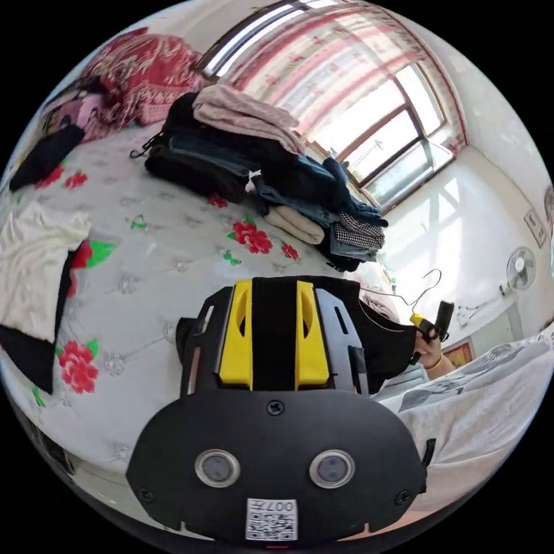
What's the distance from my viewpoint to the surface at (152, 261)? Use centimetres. Around 26.5 centimetres.
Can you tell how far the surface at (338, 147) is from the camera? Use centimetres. The camera is 153.4 centimetres from the surface at (338, 147).
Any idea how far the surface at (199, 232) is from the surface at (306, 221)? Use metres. Straight line: 0.416 metres.
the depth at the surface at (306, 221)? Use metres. 0.621 metres.
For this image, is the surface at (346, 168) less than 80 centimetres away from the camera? No
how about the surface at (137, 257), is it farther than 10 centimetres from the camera Yes
